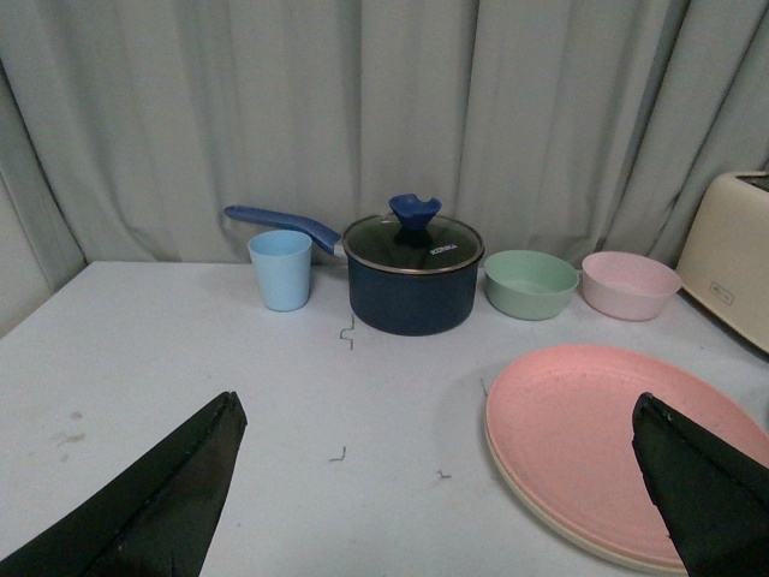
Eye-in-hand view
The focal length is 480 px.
Laterally, the pink plate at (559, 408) lies away from the gripper tips by 15.5cm right.
Going by the hand-eye camera, the hand must shift toward the pink plate down.
By my estimate, the pink plate is 44.7cm from the camera.
